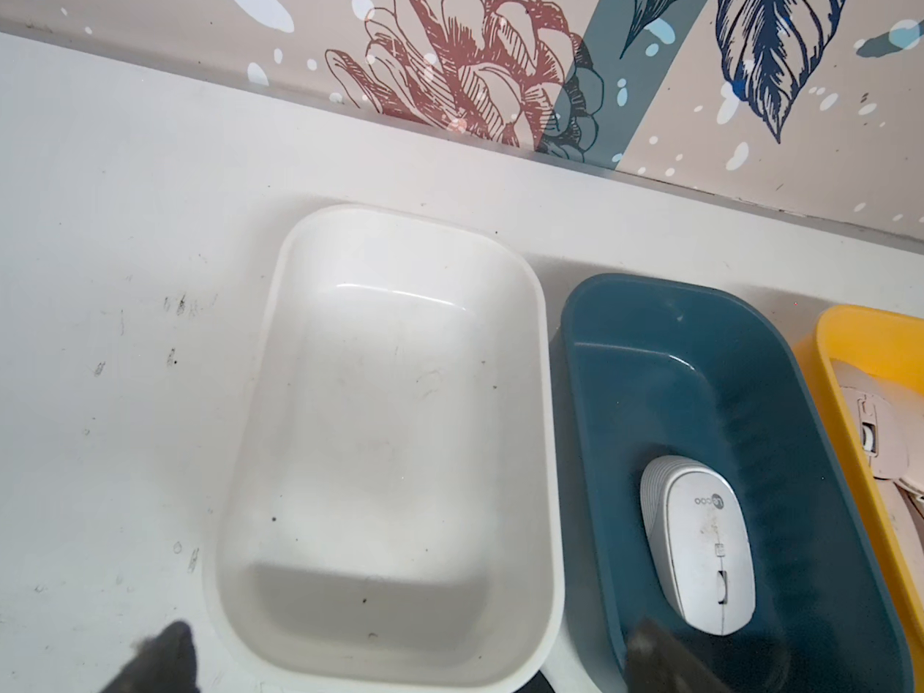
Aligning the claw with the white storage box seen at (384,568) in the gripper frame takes 1.3 cm to the left and 13.4 cm down.
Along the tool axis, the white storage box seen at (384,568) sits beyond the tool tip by 13.6 cm.
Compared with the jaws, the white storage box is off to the left.
